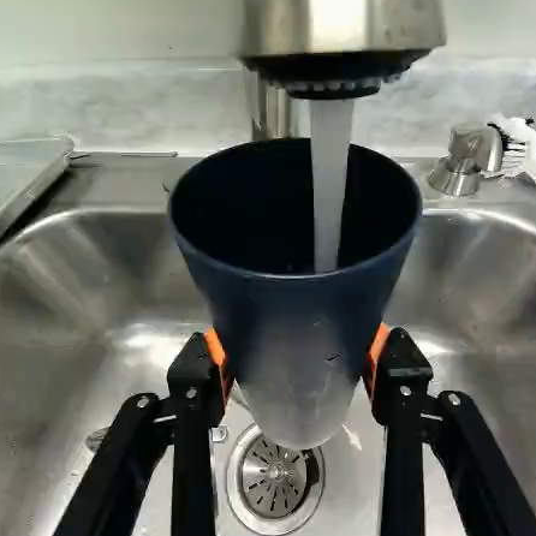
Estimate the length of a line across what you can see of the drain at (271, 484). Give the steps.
True size ≈ 11.1 cm
Edges: (226, 468), (318, 502)
Size in pixels = √((318 - 226)² + (502 - 468)²) = 98 px
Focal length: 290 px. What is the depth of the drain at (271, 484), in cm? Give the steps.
Depth = focal length · true size / size in pixels = 290 · 11.1 / 98 = 32.8 cm
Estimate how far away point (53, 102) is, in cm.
34.2
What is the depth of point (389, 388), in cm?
12.2
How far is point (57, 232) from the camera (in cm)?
29.7
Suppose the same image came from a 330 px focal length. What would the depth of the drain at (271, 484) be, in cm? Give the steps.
Depth = focal length · true size / size in pixels = 330 · 11.1 / 98 = 37.4 cm
